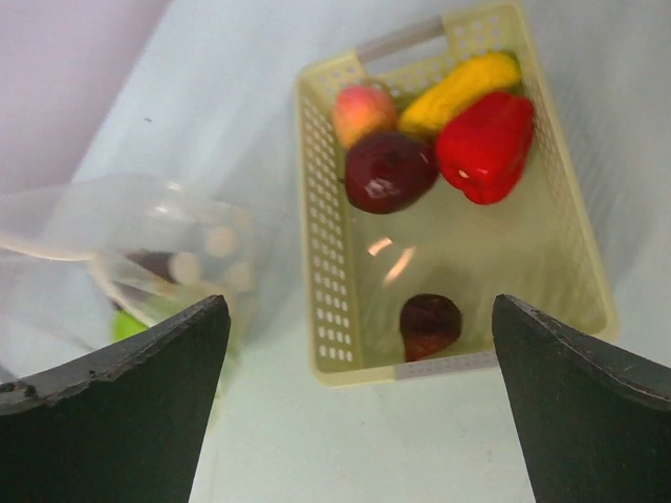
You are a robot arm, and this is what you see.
Question: To close the sideways distance to the small dark red wrinkled fruit located at (430, 311), should the arm shift right or left as seen by the wrist camera?
Answer: right

Question: In an image editor, if I drag the small dark red wrinkled fruit located at (430, 311) horizontally until it overlaps the gripper, which direction, left or right, do I drag?
Answer: left

